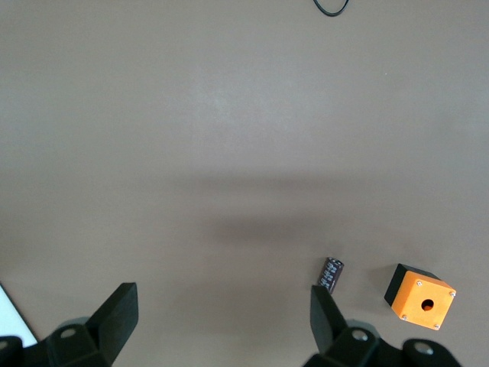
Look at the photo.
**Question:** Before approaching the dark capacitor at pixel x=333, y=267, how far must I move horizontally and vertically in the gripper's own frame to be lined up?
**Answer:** The gripper should go 17.0cm right and 12.9cm down.

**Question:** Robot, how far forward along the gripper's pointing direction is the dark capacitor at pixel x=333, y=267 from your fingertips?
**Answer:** About 34.9cm, forward only.

